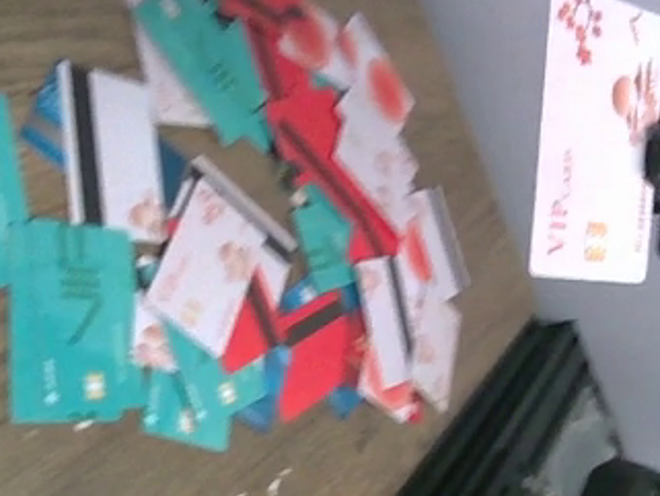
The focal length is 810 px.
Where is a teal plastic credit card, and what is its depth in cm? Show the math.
Location: (75, 373)
Endpoints: (78, 225), (78, 420)
Span in pixels = 420 - 225 = 195 px
True span ≈ 8.9 cm
Distance = focal length * true span / span in pixels = 810 * 8.9 / 195 = 37.0 cm
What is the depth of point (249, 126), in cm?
48.6
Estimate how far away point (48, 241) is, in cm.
35.7
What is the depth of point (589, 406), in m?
0.798
